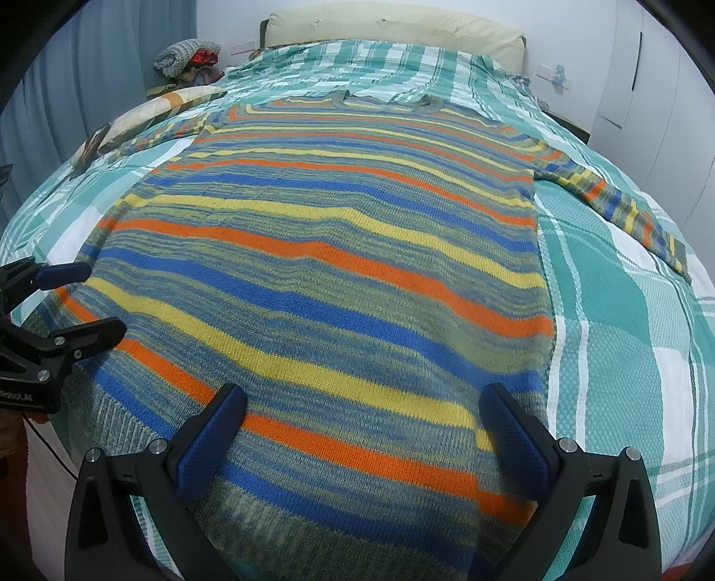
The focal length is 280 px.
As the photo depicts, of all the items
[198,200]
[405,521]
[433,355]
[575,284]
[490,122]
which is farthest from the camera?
[490,122]

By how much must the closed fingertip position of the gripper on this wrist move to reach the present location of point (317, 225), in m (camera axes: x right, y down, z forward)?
(-0.022, -0.076, 0.002)

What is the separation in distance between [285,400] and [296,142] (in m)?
0.22

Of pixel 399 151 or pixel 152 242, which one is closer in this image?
pixel 152 242

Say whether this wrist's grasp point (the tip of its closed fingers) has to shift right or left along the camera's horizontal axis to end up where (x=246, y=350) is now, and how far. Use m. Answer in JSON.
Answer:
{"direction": "left", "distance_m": 0.046}

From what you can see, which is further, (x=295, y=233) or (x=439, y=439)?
(x=295, y=233)

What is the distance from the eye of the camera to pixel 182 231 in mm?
134

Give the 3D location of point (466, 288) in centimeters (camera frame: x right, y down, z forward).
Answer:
(4.7, -0.7, 11.5)

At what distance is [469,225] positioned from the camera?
140mm

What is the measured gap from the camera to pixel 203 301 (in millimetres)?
110

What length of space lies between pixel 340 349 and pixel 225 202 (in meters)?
0.12

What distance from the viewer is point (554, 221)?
0.522 feet

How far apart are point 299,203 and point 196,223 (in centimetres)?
6.5

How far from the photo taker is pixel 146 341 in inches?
3.87

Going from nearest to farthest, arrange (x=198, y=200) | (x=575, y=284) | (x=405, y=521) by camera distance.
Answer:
(x=405, y=521), (x=575, y=284), (x=198, y=200)

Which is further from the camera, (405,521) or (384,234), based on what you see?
(384,234)

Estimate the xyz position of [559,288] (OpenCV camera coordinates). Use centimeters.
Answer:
(10.8, -0.9, 12.0)

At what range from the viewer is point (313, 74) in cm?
83.0

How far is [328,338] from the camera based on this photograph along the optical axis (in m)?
0.10

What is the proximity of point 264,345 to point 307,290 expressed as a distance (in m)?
0.03

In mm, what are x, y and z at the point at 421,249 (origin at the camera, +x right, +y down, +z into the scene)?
(29, -26, 125)

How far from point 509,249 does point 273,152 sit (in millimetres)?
191

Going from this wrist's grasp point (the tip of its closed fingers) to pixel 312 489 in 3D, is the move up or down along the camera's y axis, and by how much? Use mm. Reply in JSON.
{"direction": "down", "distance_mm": 22}

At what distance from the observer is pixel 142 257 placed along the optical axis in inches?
4.92

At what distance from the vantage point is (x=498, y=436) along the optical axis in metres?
0.08

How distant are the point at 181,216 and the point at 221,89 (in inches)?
30.11

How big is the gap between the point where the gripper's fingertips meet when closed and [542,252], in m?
0.13
